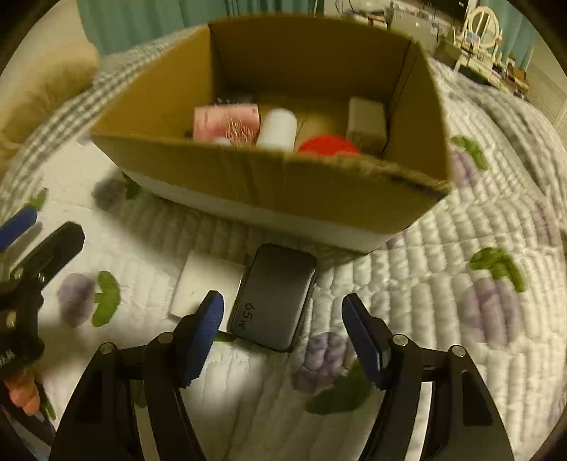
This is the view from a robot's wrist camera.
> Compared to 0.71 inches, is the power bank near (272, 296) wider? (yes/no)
yes
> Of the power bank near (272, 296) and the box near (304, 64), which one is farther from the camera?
the box
